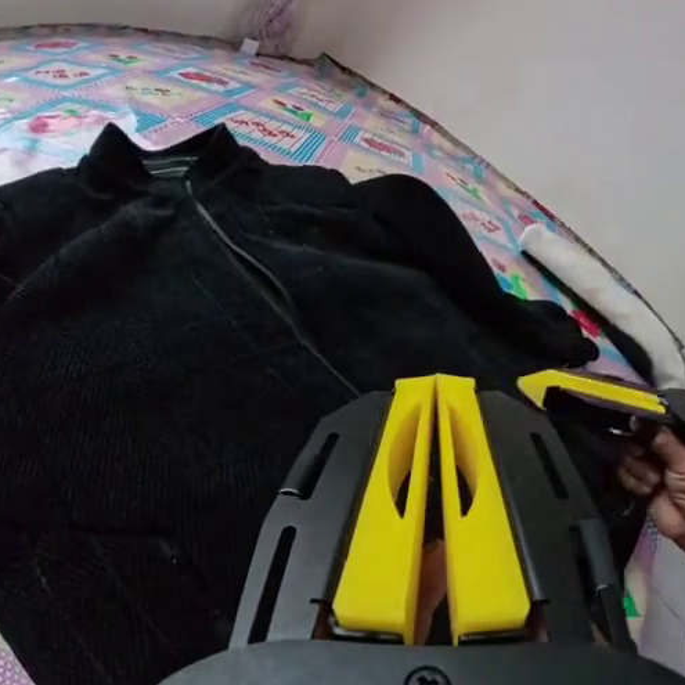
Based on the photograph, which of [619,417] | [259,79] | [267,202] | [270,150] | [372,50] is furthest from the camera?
[372,50]

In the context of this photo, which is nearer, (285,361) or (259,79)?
(285,361)

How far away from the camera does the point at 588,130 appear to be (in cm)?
106.4

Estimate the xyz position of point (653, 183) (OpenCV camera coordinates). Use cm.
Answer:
(98.2, -57.4, 95.5)

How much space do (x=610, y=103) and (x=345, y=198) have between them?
118.0 cm

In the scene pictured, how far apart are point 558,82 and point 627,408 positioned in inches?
55.49

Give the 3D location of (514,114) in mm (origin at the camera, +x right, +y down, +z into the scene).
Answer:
(581, -874, 1227)

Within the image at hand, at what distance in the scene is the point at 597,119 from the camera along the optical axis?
1.032m

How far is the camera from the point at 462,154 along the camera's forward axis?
53.56 inches

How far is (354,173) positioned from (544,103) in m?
0.938

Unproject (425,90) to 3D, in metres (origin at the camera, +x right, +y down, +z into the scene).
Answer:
(0.283, -1.057, 1.429)

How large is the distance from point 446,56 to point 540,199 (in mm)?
737

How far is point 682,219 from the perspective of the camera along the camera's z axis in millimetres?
914

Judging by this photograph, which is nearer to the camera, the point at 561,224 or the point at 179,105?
the point at 179,105

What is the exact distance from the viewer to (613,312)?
613 millimetres

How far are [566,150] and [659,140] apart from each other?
0.331 meters

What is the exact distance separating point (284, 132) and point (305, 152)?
11.2 centimetres

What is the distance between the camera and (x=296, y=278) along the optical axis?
0.383m

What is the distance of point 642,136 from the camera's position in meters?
0.939

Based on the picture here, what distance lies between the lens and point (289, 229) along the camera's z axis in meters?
0.474

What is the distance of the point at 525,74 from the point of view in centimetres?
115.9

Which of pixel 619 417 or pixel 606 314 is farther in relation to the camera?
pixel 606 314

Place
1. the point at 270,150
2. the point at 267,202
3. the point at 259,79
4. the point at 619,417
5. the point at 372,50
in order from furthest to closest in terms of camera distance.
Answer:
the point at 372,50 > the point at 259,79 > the point at 270,150 > the point at 267,202 > the point at 619,417
